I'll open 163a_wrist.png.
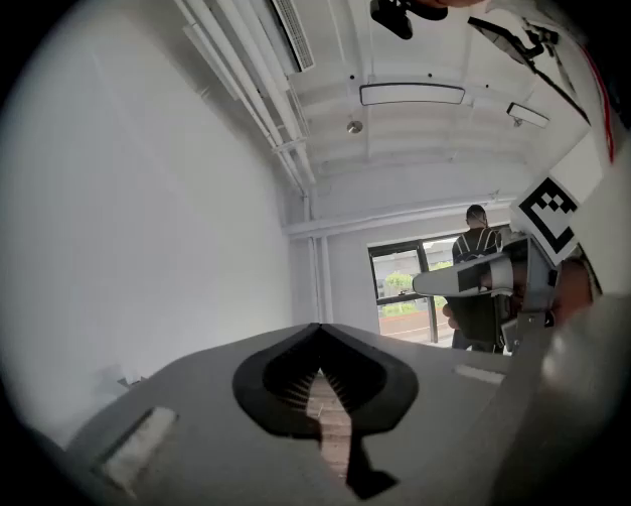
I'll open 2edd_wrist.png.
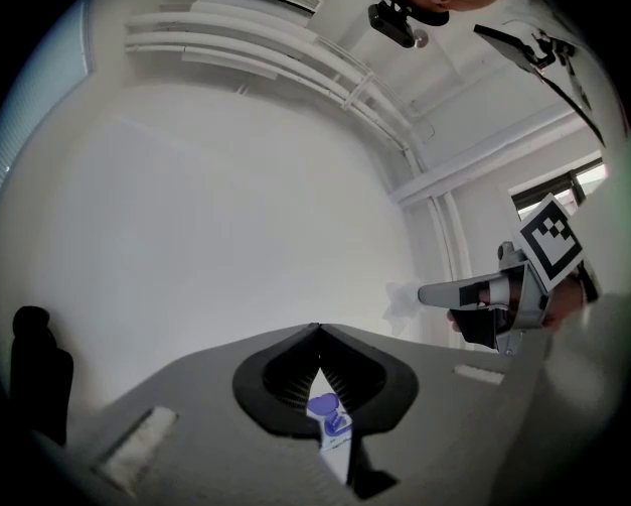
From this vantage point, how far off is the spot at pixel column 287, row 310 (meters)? 0.65
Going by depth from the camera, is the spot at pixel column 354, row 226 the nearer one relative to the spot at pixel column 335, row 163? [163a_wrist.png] Yes
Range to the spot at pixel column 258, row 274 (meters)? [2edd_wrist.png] 0.62
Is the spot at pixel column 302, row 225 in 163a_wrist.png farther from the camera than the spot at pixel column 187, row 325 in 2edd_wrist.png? Yes
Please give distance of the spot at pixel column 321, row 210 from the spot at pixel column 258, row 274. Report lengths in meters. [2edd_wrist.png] 0.52
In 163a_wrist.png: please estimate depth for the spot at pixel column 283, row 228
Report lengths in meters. 2.07
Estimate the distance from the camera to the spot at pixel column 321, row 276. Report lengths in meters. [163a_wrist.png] 2.08
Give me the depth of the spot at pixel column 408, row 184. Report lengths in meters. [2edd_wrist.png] 1.32
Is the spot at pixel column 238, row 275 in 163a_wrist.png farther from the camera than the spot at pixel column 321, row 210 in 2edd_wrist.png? Yes
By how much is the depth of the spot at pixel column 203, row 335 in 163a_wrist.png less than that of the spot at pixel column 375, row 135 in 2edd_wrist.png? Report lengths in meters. 1.11
